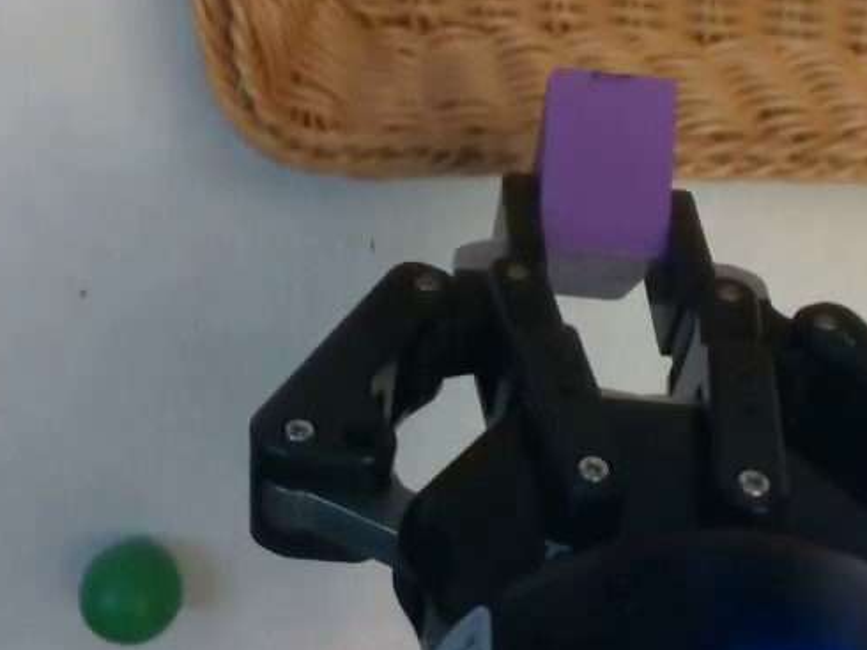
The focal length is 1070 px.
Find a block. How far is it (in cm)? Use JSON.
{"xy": [606, 181], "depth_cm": 20.9}
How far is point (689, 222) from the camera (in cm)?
20.6
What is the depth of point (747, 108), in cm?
32.9
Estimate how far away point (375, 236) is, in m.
0.40
